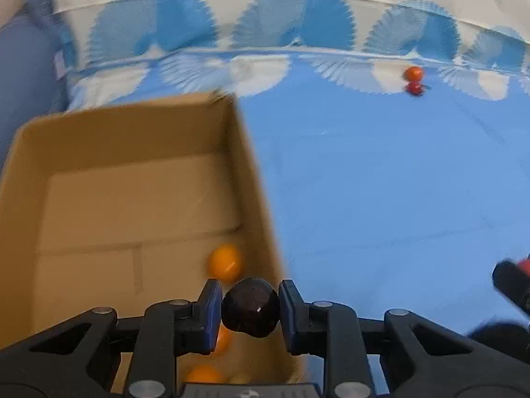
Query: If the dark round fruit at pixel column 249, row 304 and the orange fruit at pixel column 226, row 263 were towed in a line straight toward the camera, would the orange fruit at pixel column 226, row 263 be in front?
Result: no
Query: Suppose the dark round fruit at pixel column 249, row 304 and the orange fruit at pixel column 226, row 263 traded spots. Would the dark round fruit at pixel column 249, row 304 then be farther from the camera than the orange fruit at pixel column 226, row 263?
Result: yes
